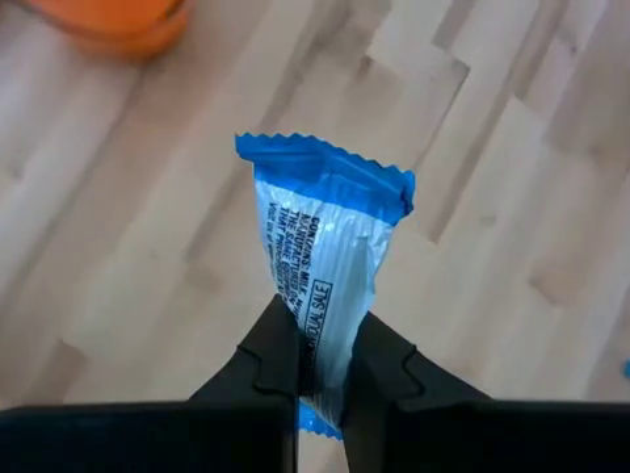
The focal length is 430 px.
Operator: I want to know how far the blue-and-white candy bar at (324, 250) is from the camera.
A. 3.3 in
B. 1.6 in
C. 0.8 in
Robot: A
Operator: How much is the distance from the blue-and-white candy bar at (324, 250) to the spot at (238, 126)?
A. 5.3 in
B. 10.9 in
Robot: B
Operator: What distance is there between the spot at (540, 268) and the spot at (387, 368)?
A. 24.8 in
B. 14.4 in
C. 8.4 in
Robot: B
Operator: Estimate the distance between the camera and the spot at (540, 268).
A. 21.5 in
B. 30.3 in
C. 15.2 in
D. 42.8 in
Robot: C
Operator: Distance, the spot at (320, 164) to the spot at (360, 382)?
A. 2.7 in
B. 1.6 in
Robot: B
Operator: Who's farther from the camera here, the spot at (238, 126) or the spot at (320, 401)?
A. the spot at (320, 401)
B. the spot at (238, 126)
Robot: B
